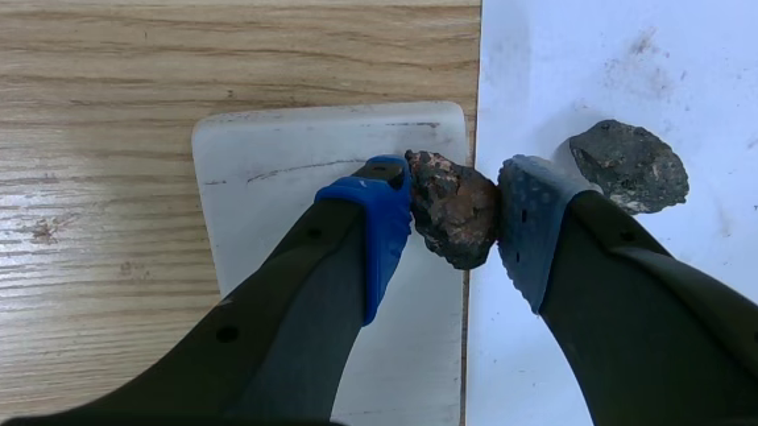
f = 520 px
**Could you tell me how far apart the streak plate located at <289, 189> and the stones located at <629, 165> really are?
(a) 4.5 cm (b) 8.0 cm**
(b)

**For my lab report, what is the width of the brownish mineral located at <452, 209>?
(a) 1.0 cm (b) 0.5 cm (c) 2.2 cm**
(c)

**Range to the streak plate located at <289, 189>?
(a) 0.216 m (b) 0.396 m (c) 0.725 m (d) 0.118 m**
(d)

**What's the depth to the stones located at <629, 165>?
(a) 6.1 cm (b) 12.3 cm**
(b)

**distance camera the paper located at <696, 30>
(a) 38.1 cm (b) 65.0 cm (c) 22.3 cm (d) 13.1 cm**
(d)

